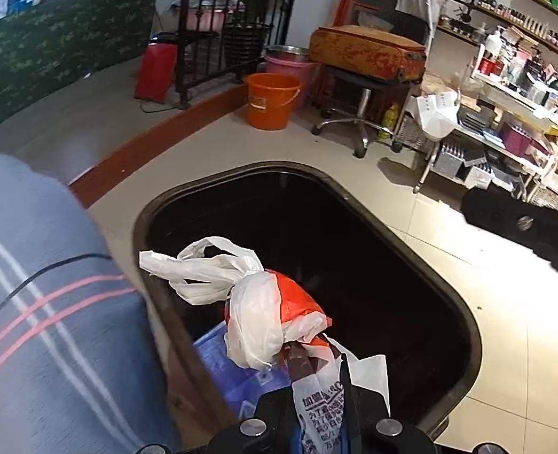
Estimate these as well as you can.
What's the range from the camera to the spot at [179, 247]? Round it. 0.3 m
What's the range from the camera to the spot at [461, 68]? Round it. 1.6 m
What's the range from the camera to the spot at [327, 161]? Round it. 1.5 m
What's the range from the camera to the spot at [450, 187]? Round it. 1.6 m
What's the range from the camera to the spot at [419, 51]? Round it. 1.3 m
